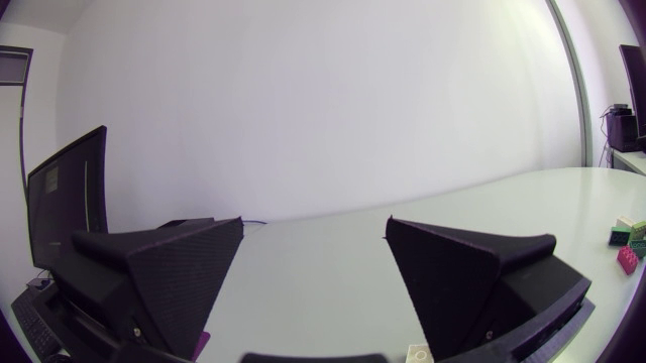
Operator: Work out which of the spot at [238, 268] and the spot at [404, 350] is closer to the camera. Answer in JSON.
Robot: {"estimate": "spot at [404, 350]"}
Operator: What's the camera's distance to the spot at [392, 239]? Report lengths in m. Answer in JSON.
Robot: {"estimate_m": 0.102}
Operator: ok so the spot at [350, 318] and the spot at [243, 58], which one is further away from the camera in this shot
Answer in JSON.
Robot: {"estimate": "spot at [243, 58]"}
